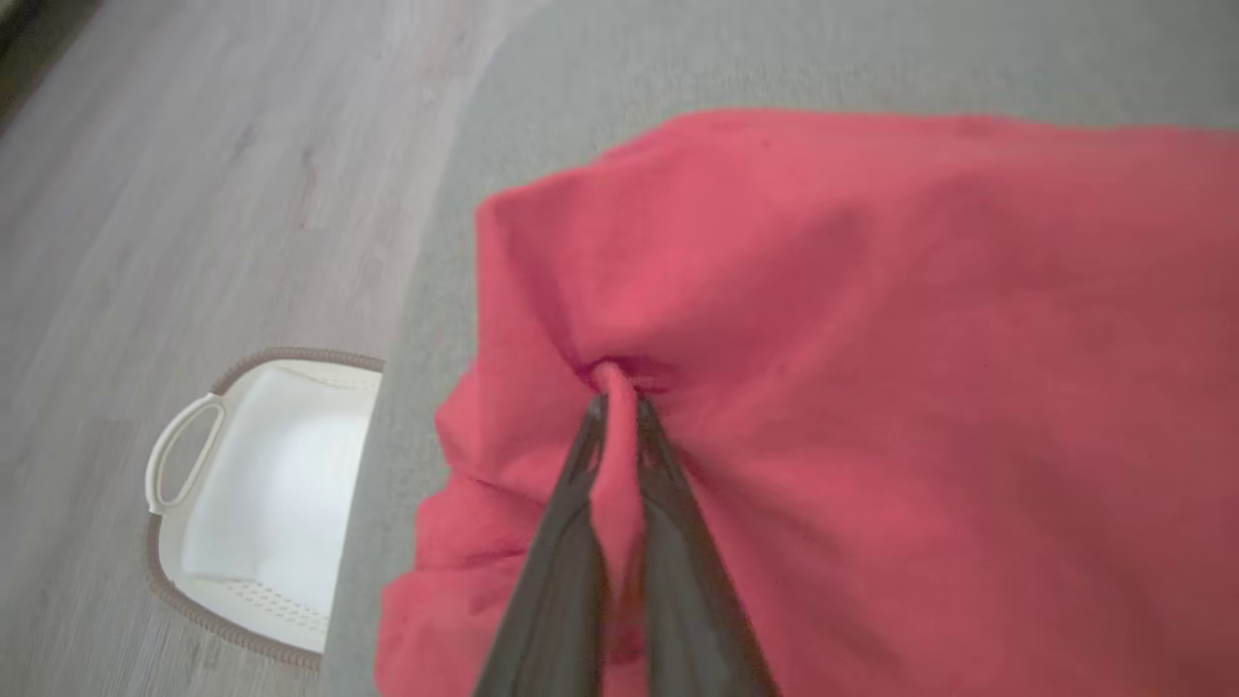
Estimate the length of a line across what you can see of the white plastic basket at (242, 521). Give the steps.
Actual size: about 24.4 cm
Edges: (218, 634), (279, 350)
Apparent size = sqrt((279 - 218)^2 + (634 - 350)^2) = 290 px
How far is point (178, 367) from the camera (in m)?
0.685
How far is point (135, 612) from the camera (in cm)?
53.2
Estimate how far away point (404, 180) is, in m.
0.749
